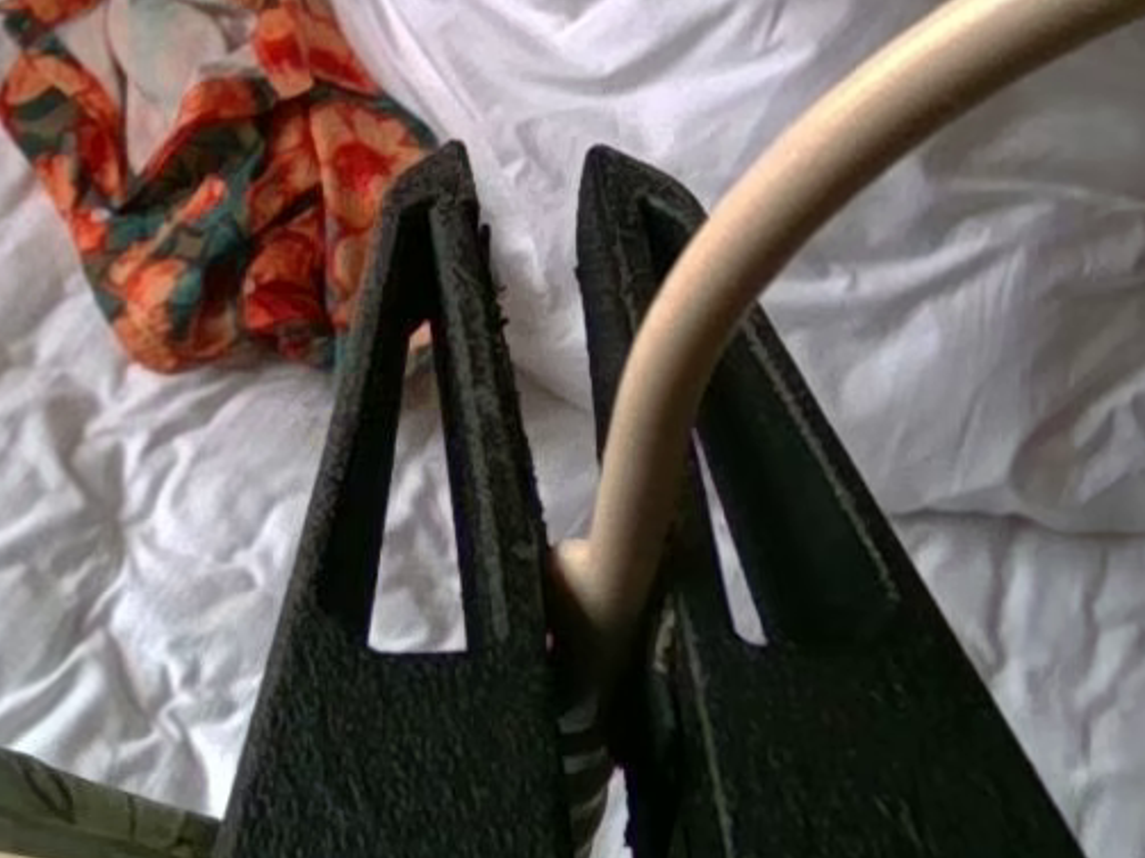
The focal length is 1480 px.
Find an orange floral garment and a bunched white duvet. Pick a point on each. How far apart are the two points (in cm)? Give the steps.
Orange floral garment: at (203, 155), depth ≈ 91.1 cm
Bunched white duvet: at (991, 262), depth ≈ 87.4 cm
Difference in the image plane ≈ 47.8 cm
Depth difference = 91.1 - 87.4 = 3.7 cm
Total distance = √(difference in the image plane² + depth difference²) = √(47.8² + 3.7²) = 47.9 cm
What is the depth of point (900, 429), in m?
0.895
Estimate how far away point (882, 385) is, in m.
0.888
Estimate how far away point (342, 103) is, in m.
0.953
